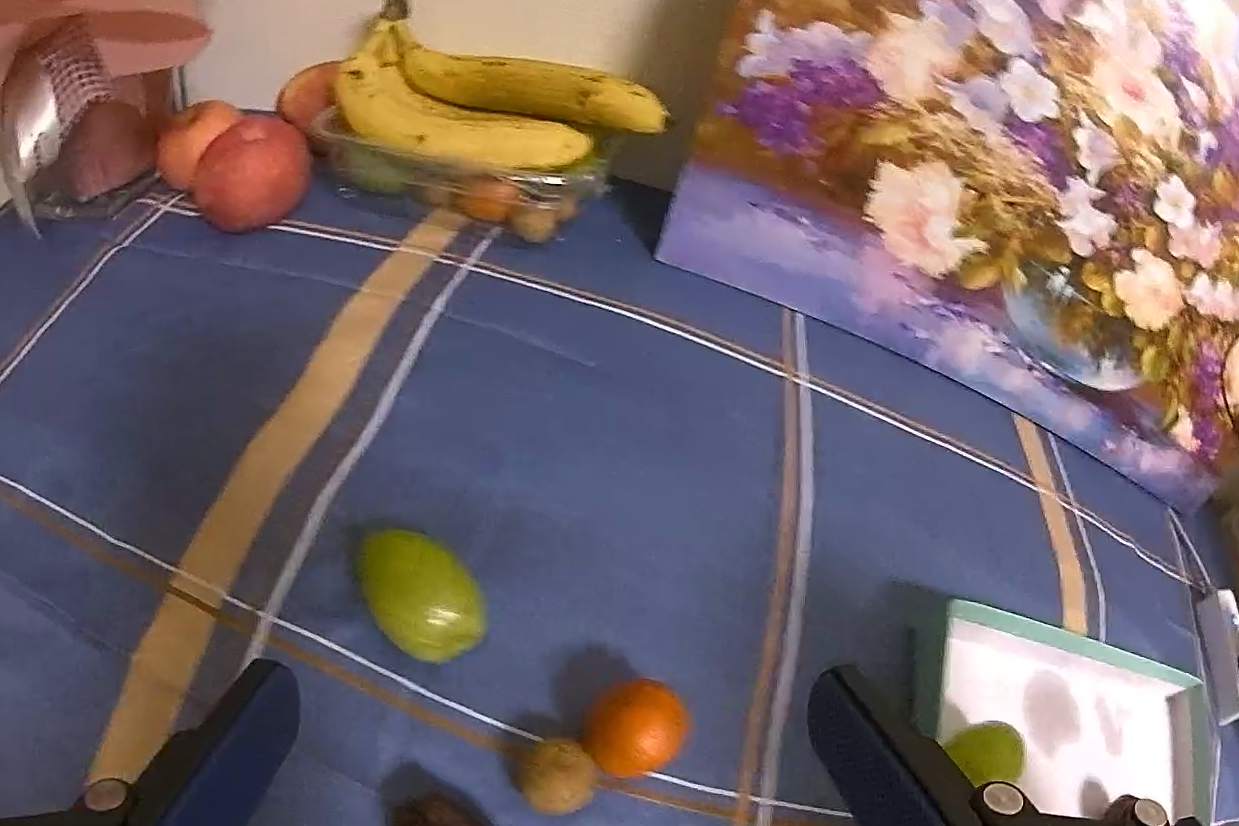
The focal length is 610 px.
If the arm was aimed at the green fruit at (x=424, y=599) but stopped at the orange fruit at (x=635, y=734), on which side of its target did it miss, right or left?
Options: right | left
right
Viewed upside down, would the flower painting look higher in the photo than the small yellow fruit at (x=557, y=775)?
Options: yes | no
no
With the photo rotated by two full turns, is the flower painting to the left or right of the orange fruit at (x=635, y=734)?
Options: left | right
right
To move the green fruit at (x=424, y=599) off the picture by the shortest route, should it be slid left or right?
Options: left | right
left
